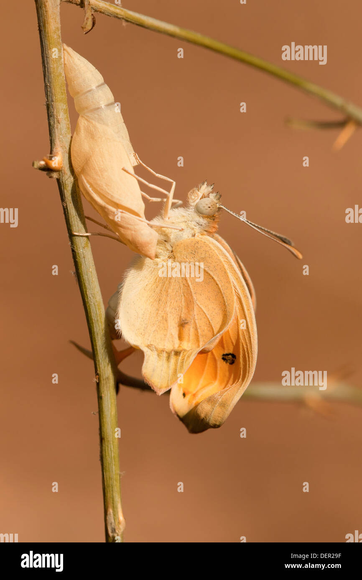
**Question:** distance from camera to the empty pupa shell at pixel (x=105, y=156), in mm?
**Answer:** about 62 mm

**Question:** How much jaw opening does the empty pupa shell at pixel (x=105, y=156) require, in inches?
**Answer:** about 0.2 in

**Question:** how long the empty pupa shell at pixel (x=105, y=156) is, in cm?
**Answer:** about 1.9 cm

